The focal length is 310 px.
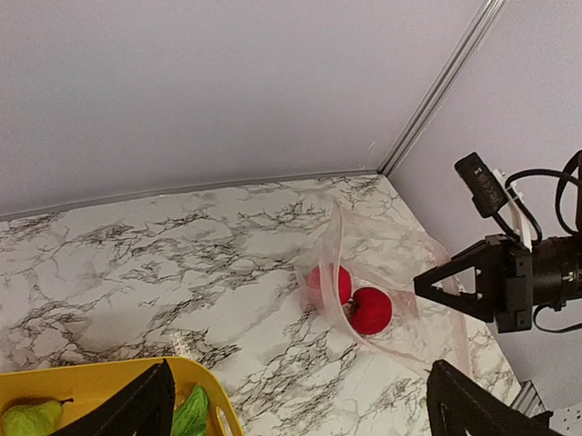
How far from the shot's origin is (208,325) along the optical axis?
1.421 feet

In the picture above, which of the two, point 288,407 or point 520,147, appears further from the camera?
point 520,147

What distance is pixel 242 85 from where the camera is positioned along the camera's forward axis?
0.484 m

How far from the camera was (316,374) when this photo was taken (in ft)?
1.437

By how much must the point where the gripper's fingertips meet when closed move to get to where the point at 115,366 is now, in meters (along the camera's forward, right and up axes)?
(0.166, -0.190, -0.096)

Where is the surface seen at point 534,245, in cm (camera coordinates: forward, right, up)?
(20.4, 19.9, -1.8)

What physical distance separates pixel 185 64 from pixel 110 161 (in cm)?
21.9

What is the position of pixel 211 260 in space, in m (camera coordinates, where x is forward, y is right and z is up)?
(0.506, -0.145, -0.062)

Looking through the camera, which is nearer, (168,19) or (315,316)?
(168,19)

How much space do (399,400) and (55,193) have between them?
719mm

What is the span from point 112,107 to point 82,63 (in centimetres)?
9.2

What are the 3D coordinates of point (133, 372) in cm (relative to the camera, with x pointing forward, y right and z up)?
(27.7, -18.0, -16.3)

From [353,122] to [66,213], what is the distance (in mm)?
635

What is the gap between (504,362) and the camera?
0.568m

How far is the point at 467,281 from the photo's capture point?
2.263 feet

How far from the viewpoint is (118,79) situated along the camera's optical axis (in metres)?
0.368

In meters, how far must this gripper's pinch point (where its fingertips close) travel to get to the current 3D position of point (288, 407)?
0.367

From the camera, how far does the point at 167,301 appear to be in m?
0.433

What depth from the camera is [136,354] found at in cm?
36.5

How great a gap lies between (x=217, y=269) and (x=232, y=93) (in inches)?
11.87

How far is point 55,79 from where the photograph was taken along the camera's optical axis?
12.18 inches

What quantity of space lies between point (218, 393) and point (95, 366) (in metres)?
0.136

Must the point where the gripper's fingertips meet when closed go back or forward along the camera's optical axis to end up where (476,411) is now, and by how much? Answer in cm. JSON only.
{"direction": "back", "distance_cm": 3.4}

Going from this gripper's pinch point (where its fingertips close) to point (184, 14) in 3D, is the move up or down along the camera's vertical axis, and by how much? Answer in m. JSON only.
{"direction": "up", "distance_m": 0.345}

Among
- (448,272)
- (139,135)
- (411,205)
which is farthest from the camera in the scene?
(411,205)

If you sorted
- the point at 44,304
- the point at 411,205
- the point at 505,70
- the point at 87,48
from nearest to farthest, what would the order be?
1. the point at 87,48
2. the point at 44,304
3. the point at 505,70
4. the point at 411,205

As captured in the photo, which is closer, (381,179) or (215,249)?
(215,249)
